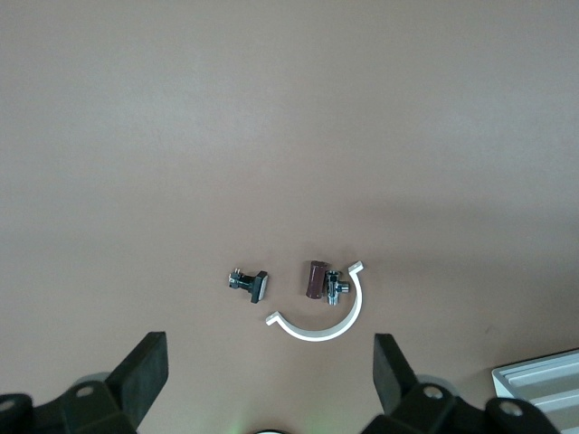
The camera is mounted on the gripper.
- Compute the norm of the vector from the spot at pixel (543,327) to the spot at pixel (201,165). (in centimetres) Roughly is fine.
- ~68 cm
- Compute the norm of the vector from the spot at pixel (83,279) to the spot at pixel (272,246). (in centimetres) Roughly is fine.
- ~36 cm
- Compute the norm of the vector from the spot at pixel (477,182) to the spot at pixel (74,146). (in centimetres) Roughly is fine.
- ~69 cm
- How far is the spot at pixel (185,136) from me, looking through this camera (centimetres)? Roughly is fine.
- I'd estimate 59 cm.
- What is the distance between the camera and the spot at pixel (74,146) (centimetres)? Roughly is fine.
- Maybe 60 cm.
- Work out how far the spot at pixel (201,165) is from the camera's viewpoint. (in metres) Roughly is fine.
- Roughly 0.60 m from the viewpoint.
